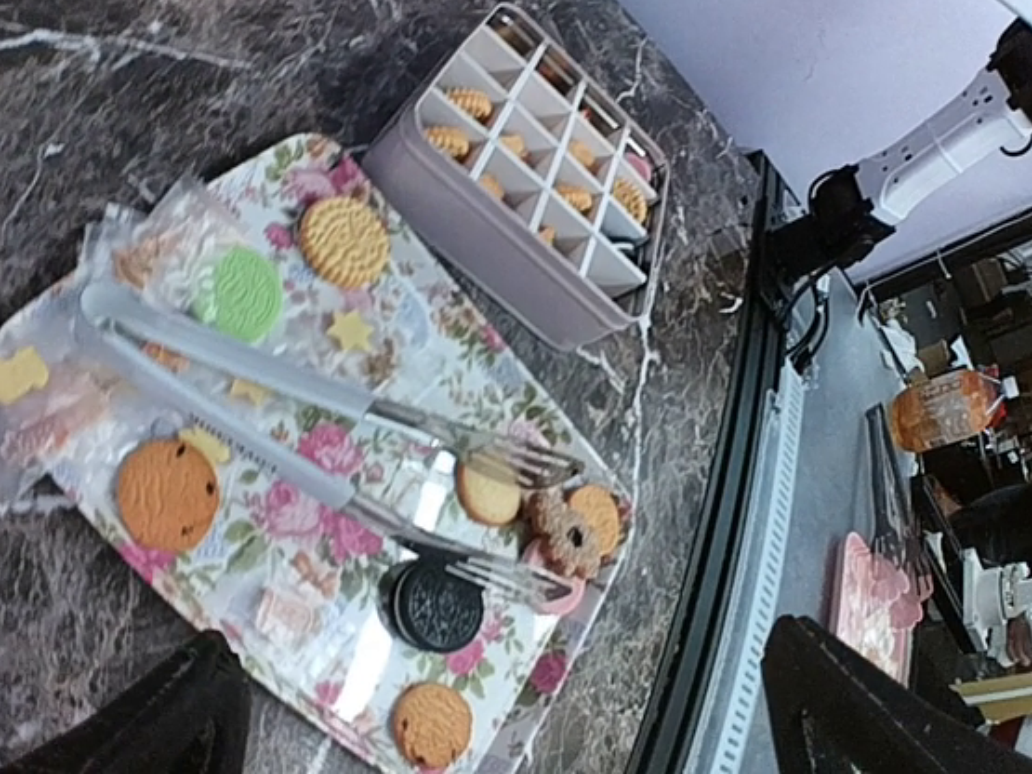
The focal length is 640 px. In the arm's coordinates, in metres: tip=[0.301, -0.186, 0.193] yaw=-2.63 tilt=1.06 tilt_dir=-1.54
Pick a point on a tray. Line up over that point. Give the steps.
Tray: pixel (441, 360)
Spot straight below the gripper: (218, 630)
Offset right in the picture ≈ 0.102 m
Offset up in the picture ≈ 0.143 m
Picture right, in the arm's axes = (cos(yaw), sin(yaw)) = (cos(-2.63), sin(-2.63)) = (-0.872, -0.490)
Picture up, in the arm's axes = (-sin(yaw), cos(yaw)) = (0.490, -0.872)
Move = offset right × picture right + offset up × picture up = 0.102 × (-0.872, -0.490) + 0.143 × (0.490, -0.872) = (-0.019, -0.175) m
New position = tip + move = (0.301, -0.186) + (-0.019, -0.175) = (0.282, -0.361) m
Length of the move = √((-0.019)² + (-0.175)²) = 0.176 m
Lined up to begin with (within 0.02 m)? 0.176 ≥ 0.02, so no
